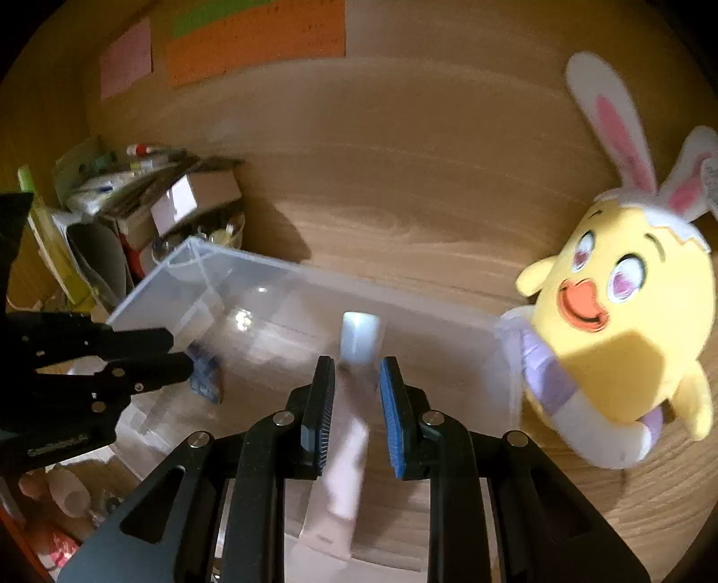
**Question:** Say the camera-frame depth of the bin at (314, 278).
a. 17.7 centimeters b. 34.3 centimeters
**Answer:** a

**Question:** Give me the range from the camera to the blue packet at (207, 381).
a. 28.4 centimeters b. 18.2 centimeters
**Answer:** b

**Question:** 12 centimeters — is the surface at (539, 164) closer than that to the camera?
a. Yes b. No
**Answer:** b

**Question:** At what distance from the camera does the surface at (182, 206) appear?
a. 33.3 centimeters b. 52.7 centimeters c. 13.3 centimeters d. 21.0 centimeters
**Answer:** d

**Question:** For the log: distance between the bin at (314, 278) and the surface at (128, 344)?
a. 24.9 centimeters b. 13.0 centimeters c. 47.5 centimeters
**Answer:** b

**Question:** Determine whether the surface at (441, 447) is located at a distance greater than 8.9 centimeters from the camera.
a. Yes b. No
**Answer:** b

